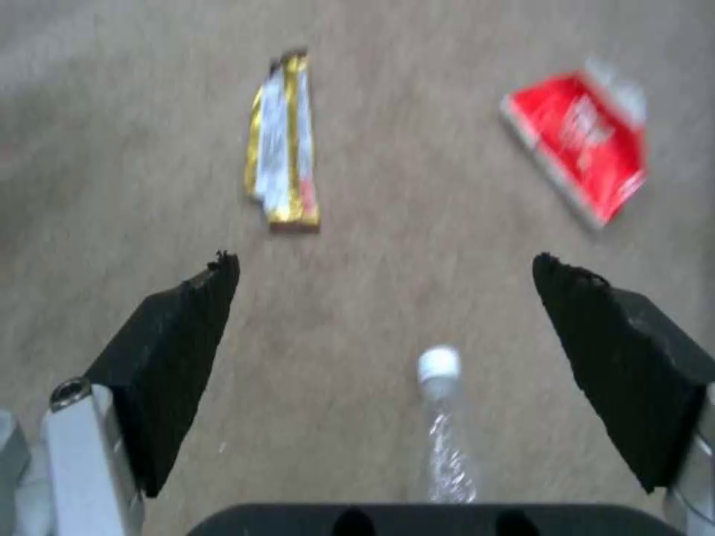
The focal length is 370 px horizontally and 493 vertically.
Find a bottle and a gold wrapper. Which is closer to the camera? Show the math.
Bottle: pixel (445, 429), depth ≈ 28.2 cm
Gold wrapper: pixel (283, 139), depth ≈ 38.9 cm
Compare the depths: 28.2 < 38.9
Closer: bottle
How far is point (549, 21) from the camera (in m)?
0.610
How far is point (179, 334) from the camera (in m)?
0.090
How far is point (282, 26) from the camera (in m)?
0.525
